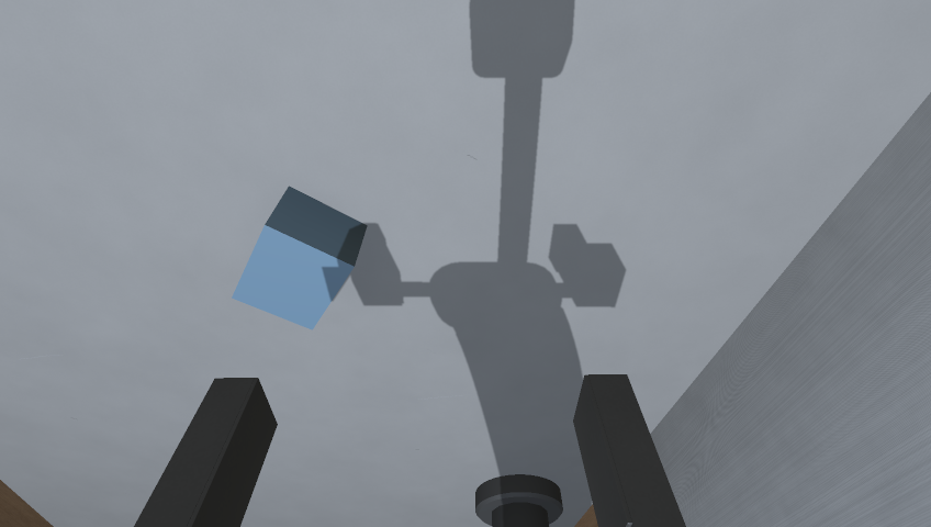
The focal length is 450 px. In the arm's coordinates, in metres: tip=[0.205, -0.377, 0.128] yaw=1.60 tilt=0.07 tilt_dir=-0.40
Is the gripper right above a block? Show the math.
Block: at (300, 259)
Spot straight below the gripper: (445, 175)
Offset right in the picture ≈ -0.072 m
Offset up in the picture ≈ -0.028 m
Picture right, in the arm's axes = (cos(yaw), sin(yaw)) = (cos(1.60), sin(1.60)) = (-0.029, 1.000)
Picture up, in the arm's axes = (-sin(yaw), cos(yaw)) = (-1.000, -0.029)
Move = offset right × picture right + offset up × picture up = -0.072 × (-0.029, 1.000) + (-0.028) × (-1.000, -0.029) = (0.030, -0.071) m
New position = tip + move = (0.205, -0.377) + (0.030, -0.071) = (0.235, -0.448) m
Length of the move = √(0.030² + (-0.071)²) = 0.077 m
Lined up (within 0.02 m)? 0.077 ≥ 0.02, so no
